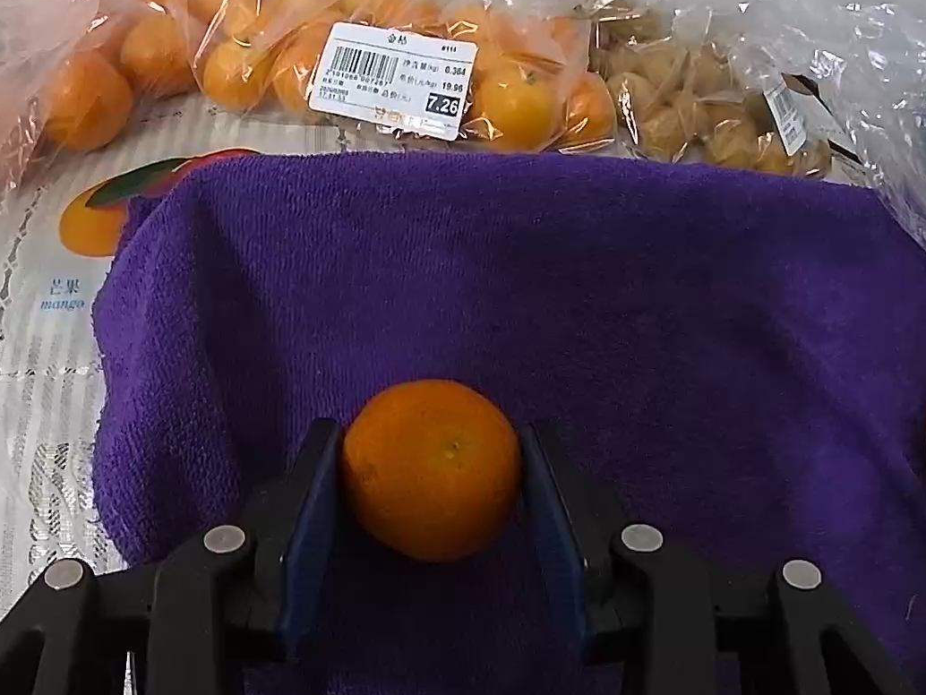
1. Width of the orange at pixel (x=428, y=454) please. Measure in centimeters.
3.7
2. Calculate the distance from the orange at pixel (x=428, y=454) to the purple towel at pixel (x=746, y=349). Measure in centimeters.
12.3
